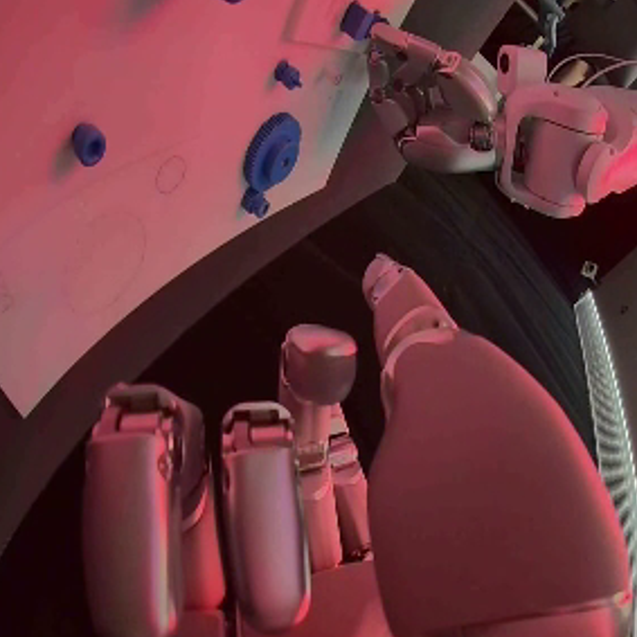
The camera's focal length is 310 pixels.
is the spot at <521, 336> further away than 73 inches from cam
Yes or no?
No.
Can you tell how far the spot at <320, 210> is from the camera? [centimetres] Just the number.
49.2
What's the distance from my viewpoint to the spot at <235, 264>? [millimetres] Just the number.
363
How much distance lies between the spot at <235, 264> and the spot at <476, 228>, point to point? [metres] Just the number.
1.651
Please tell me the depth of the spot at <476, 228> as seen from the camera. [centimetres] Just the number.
161.1
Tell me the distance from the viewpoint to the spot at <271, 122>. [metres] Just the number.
0.239
